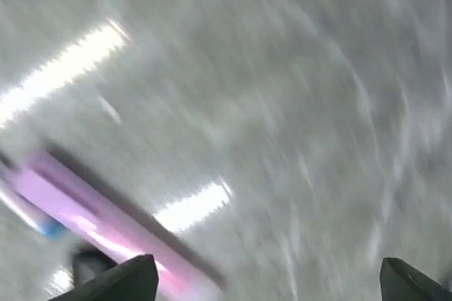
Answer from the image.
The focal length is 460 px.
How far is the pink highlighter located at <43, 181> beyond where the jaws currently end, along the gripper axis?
About 6.8 centimeters.
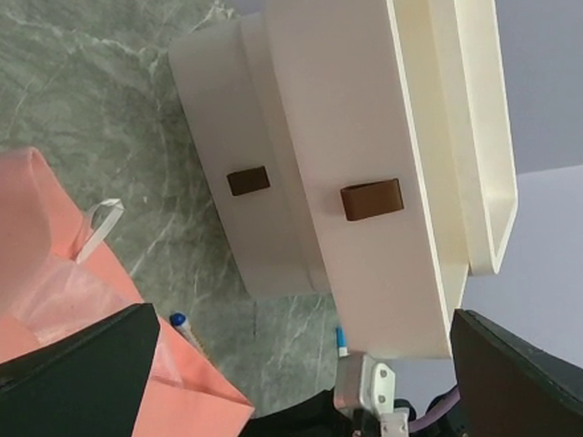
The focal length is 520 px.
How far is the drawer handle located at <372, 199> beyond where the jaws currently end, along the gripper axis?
About 15.0 centimeters.
